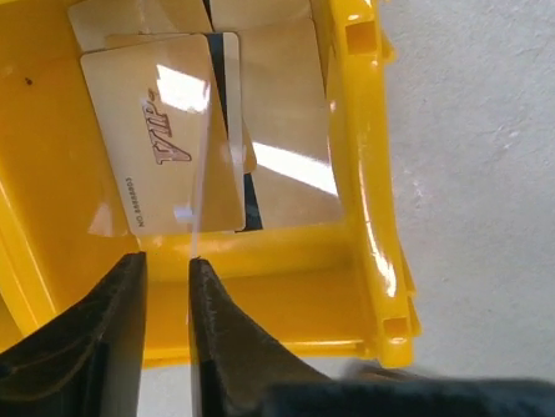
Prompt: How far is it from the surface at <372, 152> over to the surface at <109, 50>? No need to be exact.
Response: 5 inches.

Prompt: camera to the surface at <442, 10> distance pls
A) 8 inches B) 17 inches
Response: A

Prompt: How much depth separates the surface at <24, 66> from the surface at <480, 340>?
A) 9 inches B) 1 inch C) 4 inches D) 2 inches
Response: C

